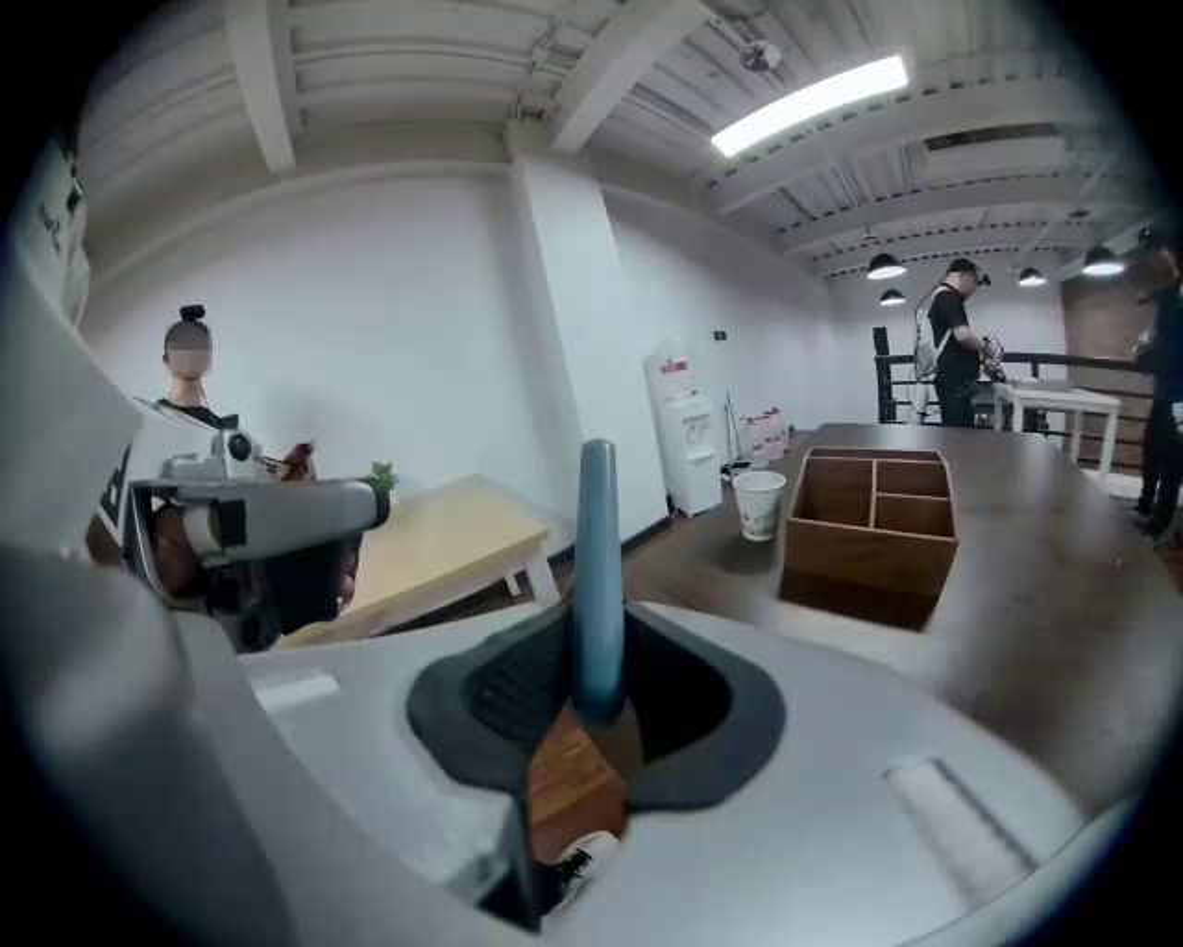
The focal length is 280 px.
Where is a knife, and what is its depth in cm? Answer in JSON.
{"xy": [597, 553], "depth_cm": 10.2}
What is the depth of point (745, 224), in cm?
230.5
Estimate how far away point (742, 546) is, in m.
0.37
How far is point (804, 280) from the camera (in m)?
3.11
